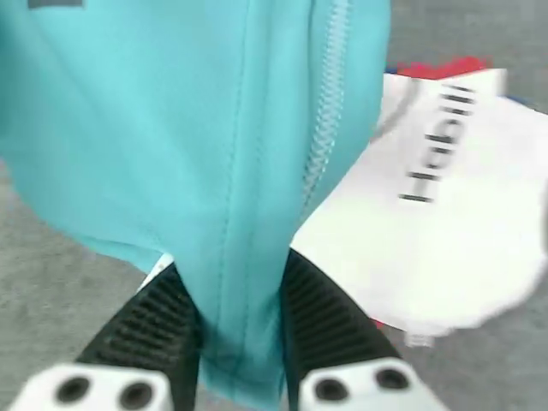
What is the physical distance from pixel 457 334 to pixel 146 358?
0.265 metres

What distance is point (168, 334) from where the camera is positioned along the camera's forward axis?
9.1 cm

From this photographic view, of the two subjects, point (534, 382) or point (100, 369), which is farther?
point (534, 382)

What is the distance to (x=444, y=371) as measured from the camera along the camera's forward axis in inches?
11.26

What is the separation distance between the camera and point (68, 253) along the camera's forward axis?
266 millimetres

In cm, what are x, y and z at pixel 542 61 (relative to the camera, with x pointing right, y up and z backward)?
(18.4, 9.5, -26.2)

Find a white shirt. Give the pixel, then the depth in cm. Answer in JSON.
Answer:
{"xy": [462, 258], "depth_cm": 24.6}

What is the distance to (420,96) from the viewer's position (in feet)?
0.771

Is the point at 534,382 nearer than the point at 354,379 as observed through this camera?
No

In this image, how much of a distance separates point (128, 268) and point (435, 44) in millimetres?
255

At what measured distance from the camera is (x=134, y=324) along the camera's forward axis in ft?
0.302

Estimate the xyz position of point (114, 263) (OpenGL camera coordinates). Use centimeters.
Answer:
(-10.6, -4.2, -26.7)

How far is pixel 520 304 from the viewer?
11.11 inches

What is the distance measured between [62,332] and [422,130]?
10.85 inches

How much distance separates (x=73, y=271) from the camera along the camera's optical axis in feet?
0.877

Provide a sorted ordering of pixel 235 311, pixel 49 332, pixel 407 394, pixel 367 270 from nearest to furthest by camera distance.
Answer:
pixel 407 394 < pixel 235 311 < pixel 367 270 < pixel 49 332

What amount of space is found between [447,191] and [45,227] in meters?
0.262

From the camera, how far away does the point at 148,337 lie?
0.292 feet
